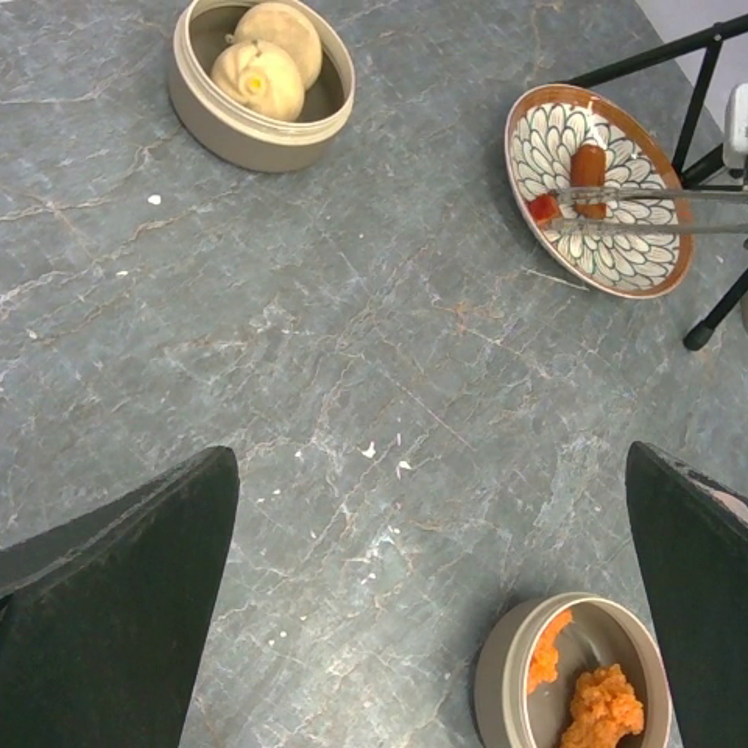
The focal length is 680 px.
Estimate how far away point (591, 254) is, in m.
0.575
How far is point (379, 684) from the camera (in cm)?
37.9
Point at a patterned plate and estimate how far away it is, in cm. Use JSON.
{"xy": [561, 117], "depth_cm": 60.1}
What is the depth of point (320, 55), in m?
0.457
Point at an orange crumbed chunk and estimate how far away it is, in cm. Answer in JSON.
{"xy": [608, 716], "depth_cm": 40.2}
